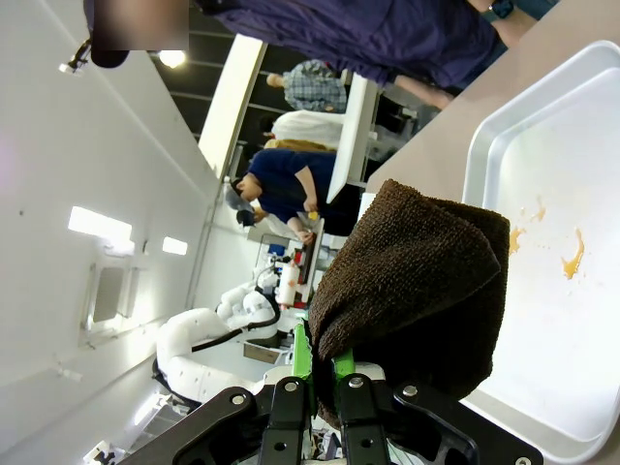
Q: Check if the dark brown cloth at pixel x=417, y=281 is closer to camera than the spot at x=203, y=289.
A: Yes.
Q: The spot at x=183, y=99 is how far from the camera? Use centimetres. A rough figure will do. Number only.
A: 487
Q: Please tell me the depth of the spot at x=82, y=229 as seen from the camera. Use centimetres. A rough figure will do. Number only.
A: 227
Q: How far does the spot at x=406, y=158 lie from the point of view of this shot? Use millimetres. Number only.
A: 854
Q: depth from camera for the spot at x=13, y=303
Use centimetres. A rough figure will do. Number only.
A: 156
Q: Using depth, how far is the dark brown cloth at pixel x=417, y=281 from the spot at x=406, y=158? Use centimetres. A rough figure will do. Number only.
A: 80
